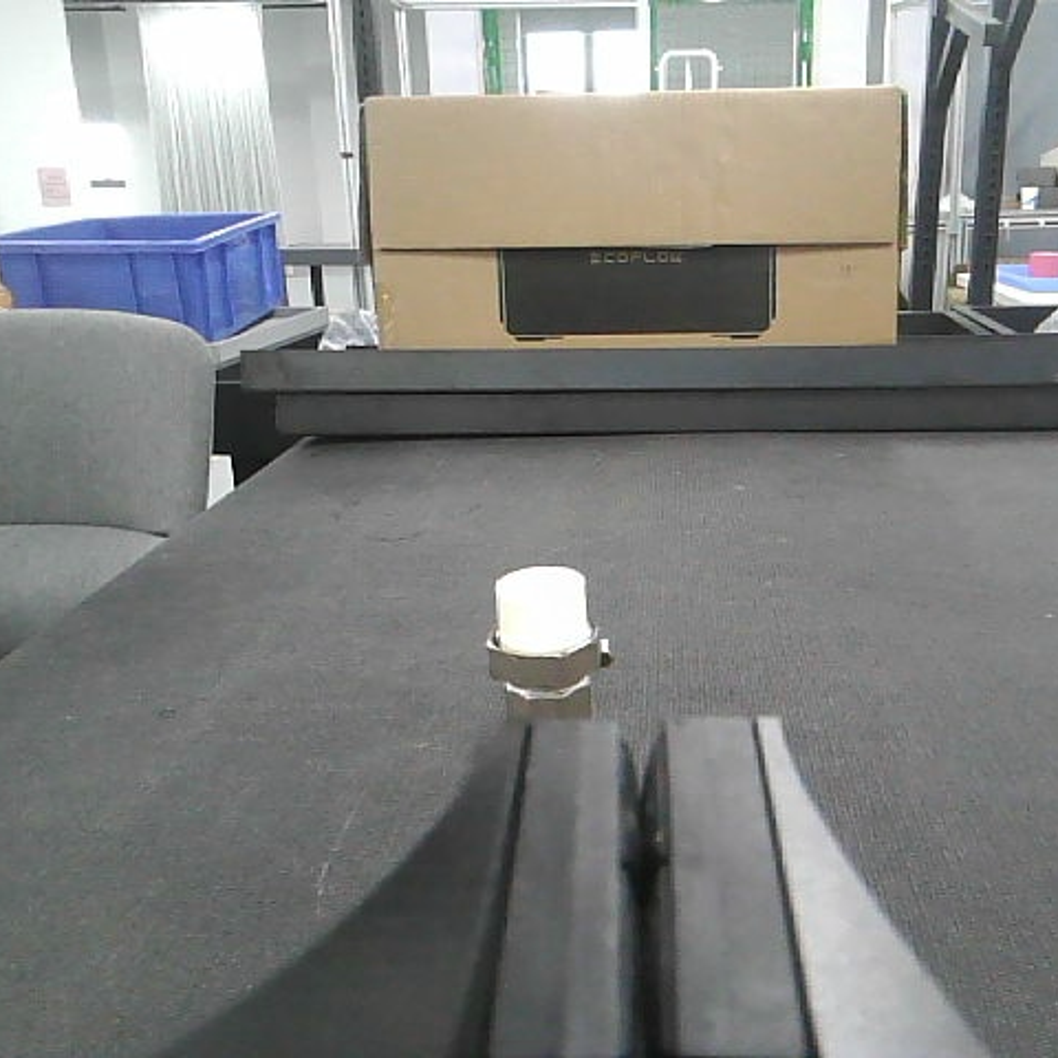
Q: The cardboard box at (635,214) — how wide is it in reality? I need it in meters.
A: Maybe 0.202 meters.
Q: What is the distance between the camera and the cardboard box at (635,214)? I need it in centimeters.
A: Depth: 89.3 centimeters.
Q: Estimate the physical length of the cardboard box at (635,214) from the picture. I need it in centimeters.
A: Approximately 44.3 centimeters.
